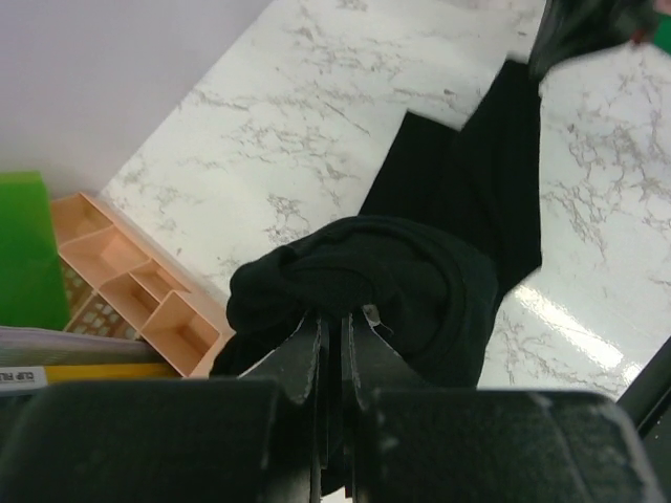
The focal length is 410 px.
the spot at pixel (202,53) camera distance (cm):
60.1
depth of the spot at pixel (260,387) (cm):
3.6
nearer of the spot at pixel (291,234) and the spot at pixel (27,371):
spot at pixel (27,371)
